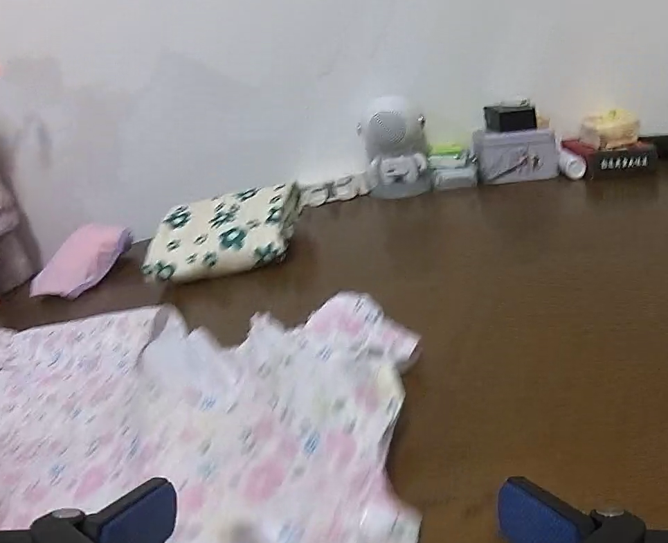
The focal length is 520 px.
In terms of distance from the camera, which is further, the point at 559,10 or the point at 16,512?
the point at 559,10

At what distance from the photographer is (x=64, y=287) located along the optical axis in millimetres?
607

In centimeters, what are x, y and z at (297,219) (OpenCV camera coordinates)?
(-4.3, -6.2, 60.9)

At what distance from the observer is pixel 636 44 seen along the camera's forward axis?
2.003ft

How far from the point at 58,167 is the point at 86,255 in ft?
0.795

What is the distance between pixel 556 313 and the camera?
0.333m

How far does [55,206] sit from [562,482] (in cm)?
86.1

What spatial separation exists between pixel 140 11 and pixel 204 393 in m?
0.624

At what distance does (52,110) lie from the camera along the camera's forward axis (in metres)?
0.734

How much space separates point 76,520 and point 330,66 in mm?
692

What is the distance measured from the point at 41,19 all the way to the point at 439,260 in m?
0.734

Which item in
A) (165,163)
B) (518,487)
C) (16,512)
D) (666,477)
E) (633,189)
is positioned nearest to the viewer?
(518,487)

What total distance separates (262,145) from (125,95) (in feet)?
0.766

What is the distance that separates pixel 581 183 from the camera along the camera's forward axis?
23.17 inches

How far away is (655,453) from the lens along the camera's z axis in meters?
0.201

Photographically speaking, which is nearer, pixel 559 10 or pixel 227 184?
pixel 559 10

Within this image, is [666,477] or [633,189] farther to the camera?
[633,189]

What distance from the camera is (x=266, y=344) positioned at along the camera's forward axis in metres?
0.345

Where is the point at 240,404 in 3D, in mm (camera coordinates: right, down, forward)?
(-57, 80, 302)

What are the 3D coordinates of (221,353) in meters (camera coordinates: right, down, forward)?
(-0.077, 0.055, 0.347)

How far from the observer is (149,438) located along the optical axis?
0.933 ft

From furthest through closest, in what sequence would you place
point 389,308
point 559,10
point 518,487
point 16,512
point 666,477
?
point 559,10, point 389,308, point 16,512, point 666,477, point 518,487

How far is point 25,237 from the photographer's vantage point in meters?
0.823
